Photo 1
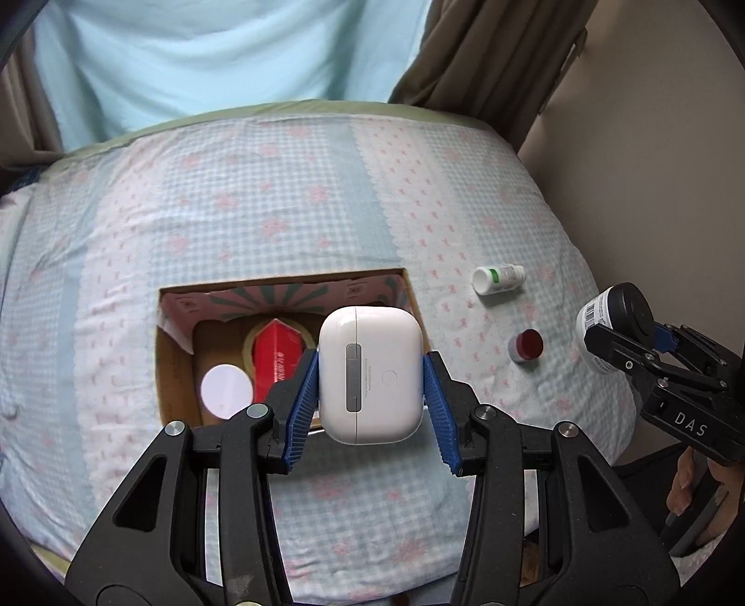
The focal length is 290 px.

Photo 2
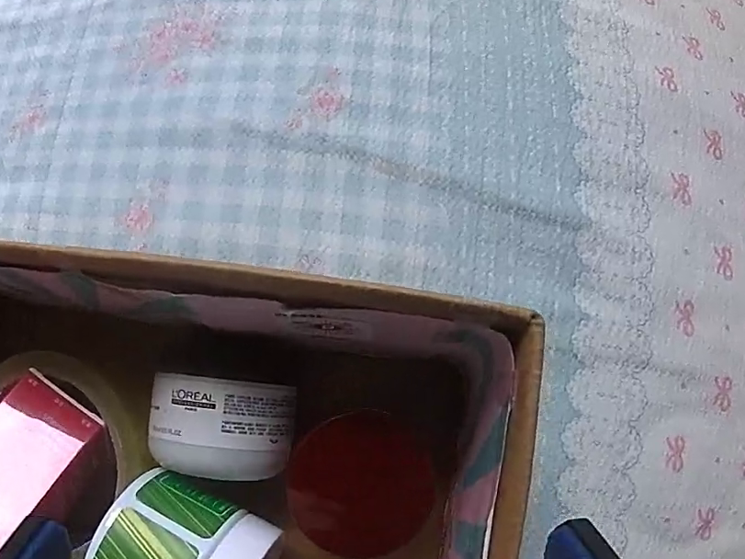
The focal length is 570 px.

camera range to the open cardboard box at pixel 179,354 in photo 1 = 29.6 centimetres.
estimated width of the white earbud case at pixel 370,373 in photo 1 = 4.1 centimetres.
